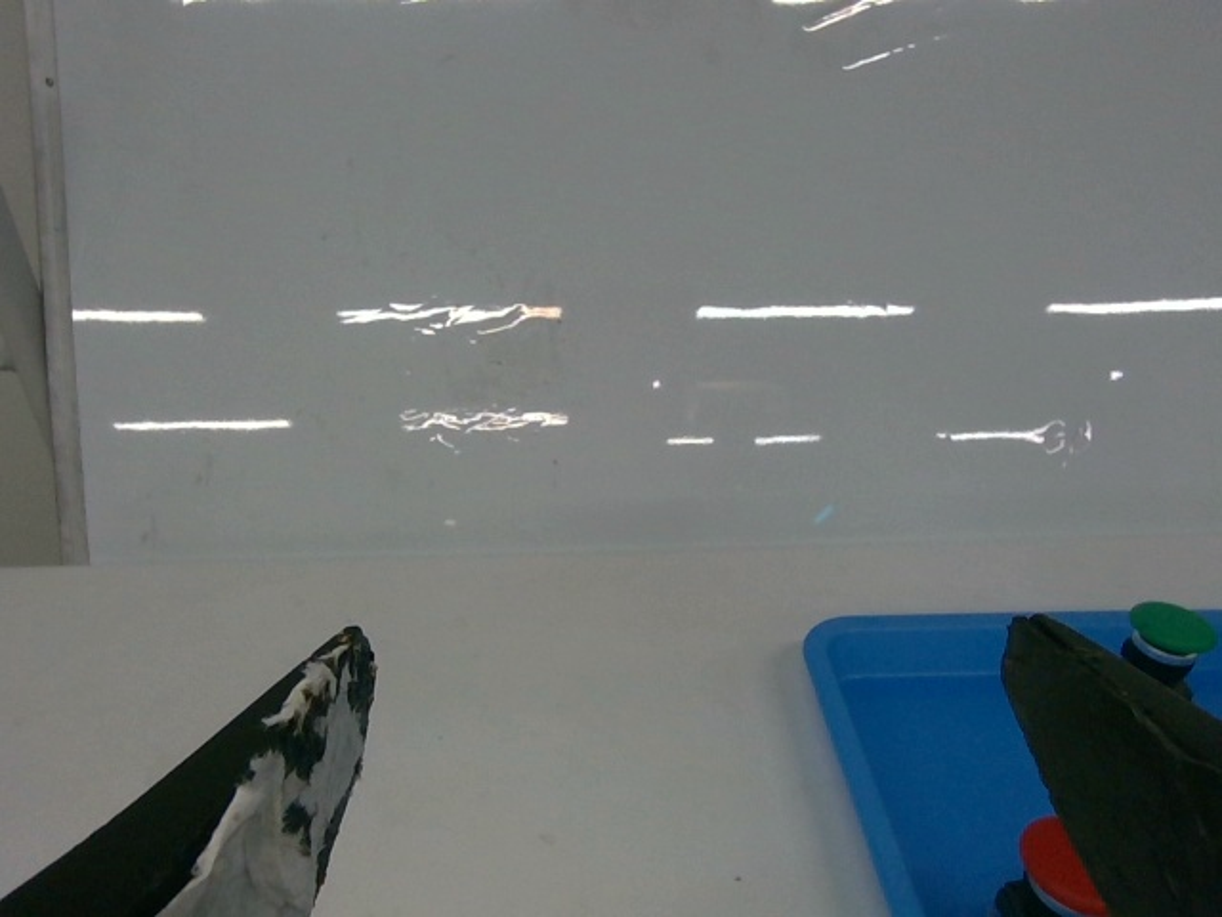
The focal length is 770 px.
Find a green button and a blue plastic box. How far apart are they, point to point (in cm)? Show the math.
Green button: pixel (1173, 629), depth ≈ 39.2 cm
Blue plastic box: pixel (888, 663), depth ≈ 47.2 cm
Offset across the image ≈ 12.5 cm
Depth offset = 47.2 - 39.2 = 8.0 cm
Total distance = sqrt(offset across the image^2 + depth offset^2) = sqrt(12.5^2 + 8.0^2) = 14.8 cm
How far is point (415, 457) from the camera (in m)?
0.605
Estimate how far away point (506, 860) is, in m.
0.375
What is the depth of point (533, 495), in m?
0.615
